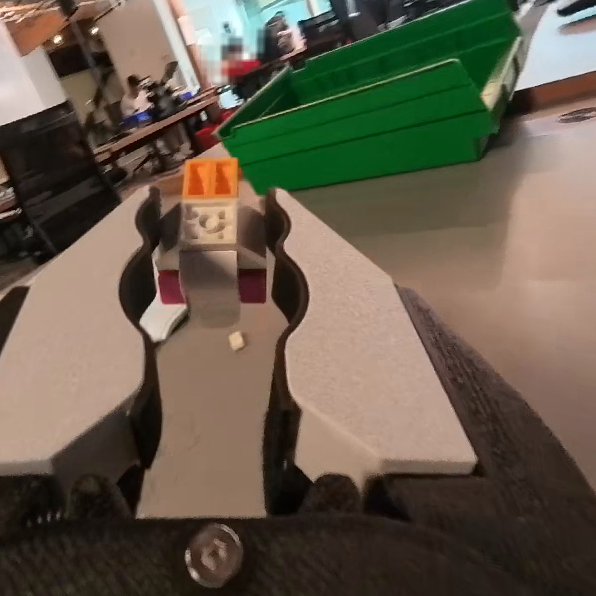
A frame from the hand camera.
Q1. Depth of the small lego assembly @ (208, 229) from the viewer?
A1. 0.121 m

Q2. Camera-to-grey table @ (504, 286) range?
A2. 0.279 m

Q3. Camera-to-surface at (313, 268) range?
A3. 0.102 m

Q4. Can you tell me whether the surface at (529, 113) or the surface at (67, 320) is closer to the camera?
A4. the surface at (67, 320)

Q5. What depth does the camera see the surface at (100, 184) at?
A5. 2.200 m

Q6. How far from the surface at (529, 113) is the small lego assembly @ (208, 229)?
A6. 0.508 m

